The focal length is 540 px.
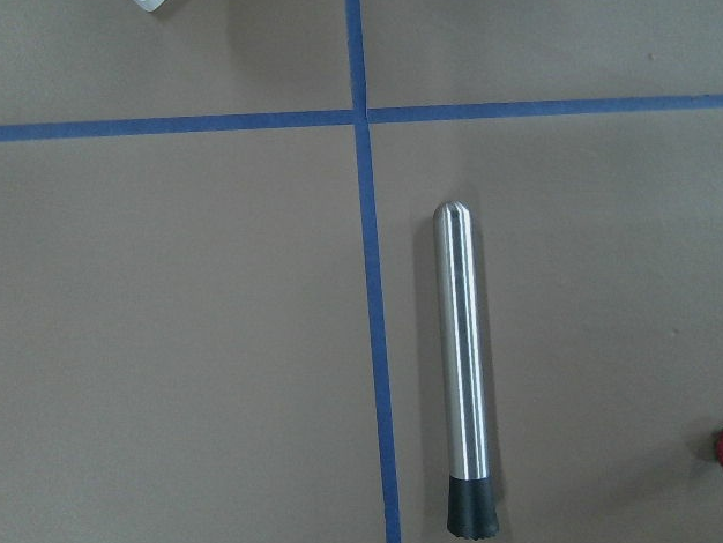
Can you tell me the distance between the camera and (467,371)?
341 millimetres

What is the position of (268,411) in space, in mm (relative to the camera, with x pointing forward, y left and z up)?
(341, 59, -90)

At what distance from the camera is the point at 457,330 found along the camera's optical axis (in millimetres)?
342

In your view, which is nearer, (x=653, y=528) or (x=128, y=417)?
(x=128, y=417)

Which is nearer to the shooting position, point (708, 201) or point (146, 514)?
point (146, 514)

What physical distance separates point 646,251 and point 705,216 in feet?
0.167

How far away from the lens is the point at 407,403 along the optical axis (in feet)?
1.153

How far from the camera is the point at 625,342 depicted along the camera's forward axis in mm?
369

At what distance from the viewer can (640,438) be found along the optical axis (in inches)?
14.50

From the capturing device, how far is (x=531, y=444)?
0.360 m

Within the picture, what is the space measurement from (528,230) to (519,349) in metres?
0.080

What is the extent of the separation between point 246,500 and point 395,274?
17.3 cm

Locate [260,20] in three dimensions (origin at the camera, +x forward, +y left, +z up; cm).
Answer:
(34.6, 6.5, 16.1)

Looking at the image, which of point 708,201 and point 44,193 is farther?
point 708,201

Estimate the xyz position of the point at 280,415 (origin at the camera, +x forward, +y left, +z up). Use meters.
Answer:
(0.342, 0.052, -0.092)

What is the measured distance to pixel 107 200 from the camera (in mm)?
334

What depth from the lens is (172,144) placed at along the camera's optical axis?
1.111 ft

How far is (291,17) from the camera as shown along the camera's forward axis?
0.349 m

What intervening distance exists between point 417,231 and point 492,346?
0.091m

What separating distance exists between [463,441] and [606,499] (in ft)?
0.384

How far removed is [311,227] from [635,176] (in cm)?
22.6
